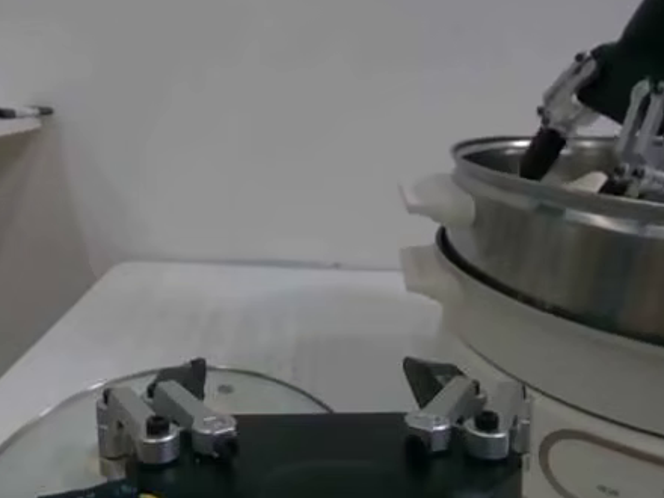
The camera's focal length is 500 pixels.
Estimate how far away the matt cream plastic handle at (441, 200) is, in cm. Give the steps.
Physical size ≈ 4.6 cm
Edge pixels: (403, 200), (473, 200)
Size in pixels = 473 − 403 = 70 px
Distance = focal length × physical size ÷ size in pixels = 500 × 4.6 ÷ 70 = 32.9 cm
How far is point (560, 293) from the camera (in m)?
0.273
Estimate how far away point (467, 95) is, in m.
0.633
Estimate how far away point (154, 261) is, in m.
0.741
